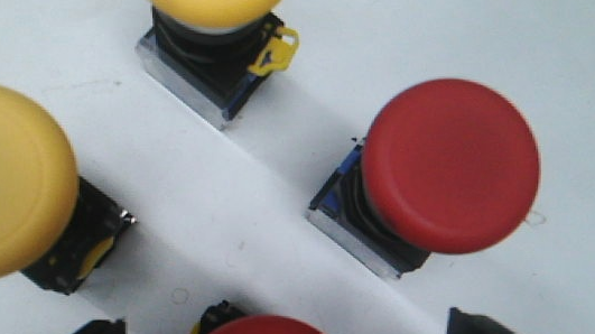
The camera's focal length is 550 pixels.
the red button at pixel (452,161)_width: 3.8 centimetres.
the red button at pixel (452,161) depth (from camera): 11.7 centimetres.
